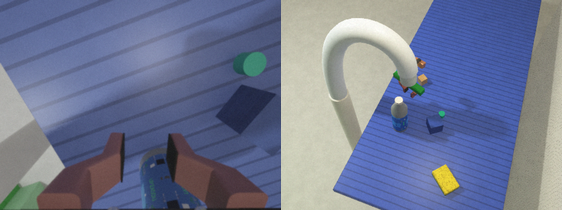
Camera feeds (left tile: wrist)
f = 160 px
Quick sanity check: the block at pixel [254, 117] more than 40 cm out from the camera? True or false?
False.

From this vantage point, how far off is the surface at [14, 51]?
19.2 cm.

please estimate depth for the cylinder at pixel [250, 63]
19.5 cm.

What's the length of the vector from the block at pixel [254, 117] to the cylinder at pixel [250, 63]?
6.5 cm.

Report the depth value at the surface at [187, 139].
24.4 cm.

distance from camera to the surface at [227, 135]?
24.7 cm.

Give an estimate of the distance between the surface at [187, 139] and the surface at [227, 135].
6.2 cm.

